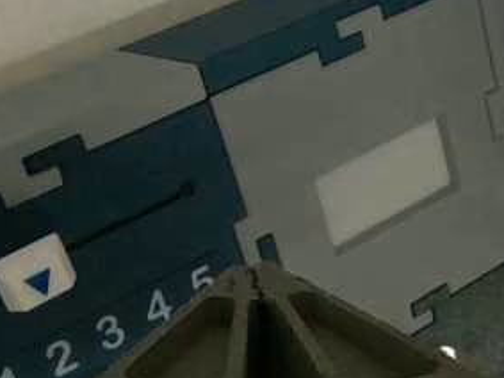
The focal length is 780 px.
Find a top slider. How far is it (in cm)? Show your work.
Position in the image: (31, 273)
Opposite edges: (20, 247), (46, 300)
Size in the image = sqrt((46 - 20)^2 + (300 - 247)^2) = 59 px
True size ≈ 1.6 cm
Distance from the camera = focal length * true size / size in the image = 780 * 1.6 / 59 = 21.2 cm
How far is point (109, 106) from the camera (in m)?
0.204
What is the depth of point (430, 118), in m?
0.249
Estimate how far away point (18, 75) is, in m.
0.279
